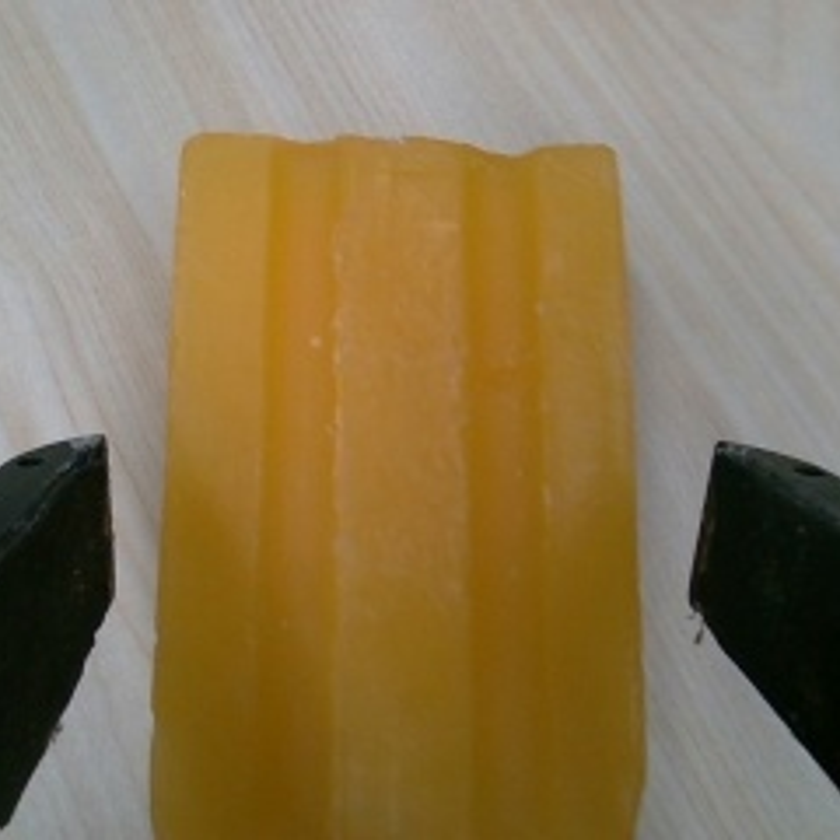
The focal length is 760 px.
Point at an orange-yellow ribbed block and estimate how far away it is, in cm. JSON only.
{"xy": [397, 670], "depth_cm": 10.8}
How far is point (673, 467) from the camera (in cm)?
14.8
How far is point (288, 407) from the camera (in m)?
0.114
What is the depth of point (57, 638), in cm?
7.9
